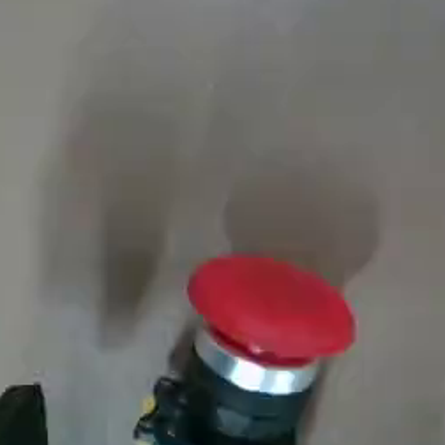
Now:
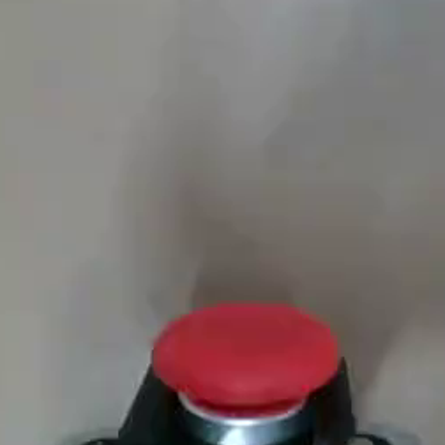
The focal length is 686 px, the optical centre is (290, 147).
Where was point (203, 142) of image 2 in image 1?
[93, 84]
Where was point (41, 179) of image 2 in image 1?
out of view
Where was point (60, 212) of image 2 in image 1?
out of view
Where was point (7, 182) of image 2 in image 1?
out of view
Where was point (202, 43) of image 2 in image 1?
out of view
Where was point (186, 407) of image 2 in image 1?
on the gripper
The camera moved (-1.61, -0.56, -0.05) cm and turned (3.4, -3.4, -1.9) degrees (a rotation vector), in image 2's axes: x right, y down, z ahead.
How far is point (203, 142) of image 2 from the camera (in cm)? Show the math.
Same point in image 1: (93, 84)
Lens distortion: small
Without the rotation = (93, 84) rotated by (-3.4, 3.4, 1.9) degrees = (139, 120)
Shift in x = 139 − 203 = -64 px
Pixels from centre = 139 − 290 = -151 px
Depth = (focal length × move right − pixels from centre × move ahead) / shift = (686 × (-1.61) − (-151) × (-0.05)) / (-64) = (-1104.46 − 7.55) / (-64) = -1112.01 / (-64) = 17.4 cm
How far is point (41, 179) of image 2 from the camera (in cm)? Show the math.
Same point in image 1: out of view, so can't triangulate
Depth ≈ 17.5 cm
